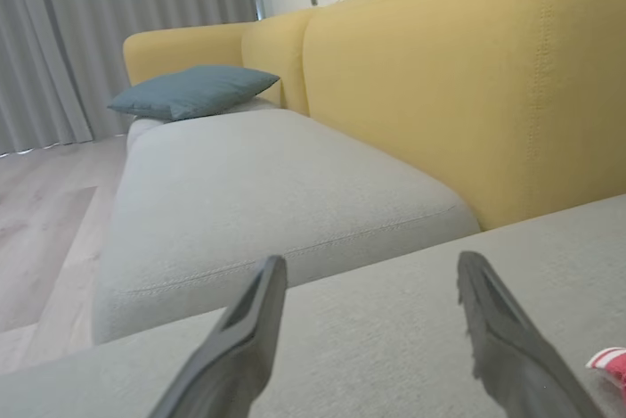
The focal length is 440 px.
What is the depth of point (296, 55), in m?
1.565
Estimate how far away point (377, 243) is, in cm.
60.9
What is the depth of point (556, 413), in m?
0.065
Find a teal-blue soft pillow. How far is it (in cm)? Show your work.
Location: (193, 93)
Edge pixels: (108, 106), (278, 78)
Apparent span = √((278 - 108)² + (106 - 78)²) = 172 px
Real span ≈ 64.7 cm
Distance = focal length · real span / apparent span = 440 · 64.7 / 172 = 165.5 cm
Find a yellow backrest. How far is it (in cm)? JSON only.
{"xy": [490, 69], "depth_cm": 64.2}
